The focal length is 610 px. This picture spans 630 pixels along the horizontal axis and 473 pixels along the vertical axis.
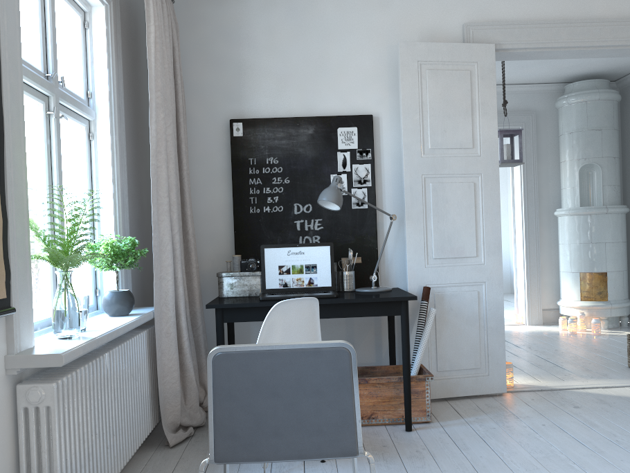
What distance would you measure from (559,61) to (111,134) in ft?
15.8

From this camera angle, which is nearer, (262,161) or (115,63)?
(115,63)

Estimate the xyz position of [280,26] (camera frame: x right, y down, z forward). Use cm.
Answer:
(-23, -140, 414)

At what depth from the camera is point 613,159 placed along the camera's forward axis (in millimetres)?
6715

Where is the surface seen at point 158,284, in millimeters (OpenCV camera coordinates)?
(-831, 257, 3251)

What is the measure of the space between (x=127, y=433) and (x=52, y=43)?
1756 mm

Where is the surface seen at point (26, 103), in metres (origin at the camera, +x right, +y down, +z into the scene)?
(-1.17, -0.54, 2.51)

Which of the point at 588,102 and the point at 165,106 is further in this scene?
the point at 588,102

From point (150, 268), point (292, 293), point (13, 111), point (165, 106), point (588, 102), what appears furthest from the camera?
point (588, 102)

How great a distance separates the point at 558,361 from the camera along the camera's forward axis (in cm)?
508

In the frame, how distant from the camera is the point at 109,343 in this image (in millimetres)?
2782

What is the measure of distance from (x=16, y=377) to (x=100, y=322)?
0.74 meters

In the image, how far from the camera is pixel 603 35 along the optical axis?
416 centimetres

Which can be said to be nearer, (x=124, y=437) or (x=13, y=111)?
(x=13, y=111)

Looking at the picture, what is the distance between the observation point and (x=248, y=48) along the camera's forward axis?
4.14 m

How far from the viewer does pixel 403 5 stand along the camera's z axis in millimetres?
4164

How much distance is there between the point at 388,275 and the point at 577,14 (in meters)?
2.18

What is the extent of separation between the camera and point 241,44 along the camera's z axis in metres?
4.13

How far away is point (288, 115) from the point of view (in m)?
4.14

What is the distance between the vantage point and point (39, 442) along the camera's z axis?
2037 millimetres

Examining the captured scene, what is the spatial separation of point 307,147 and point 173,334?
5.04 feet

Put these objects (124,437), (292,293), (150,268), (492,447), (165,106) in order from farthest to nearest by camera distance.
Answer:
(150,268) → (292,293) → (165,106) → (492,447) → (124,437)

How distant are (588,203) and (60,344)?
6.14m
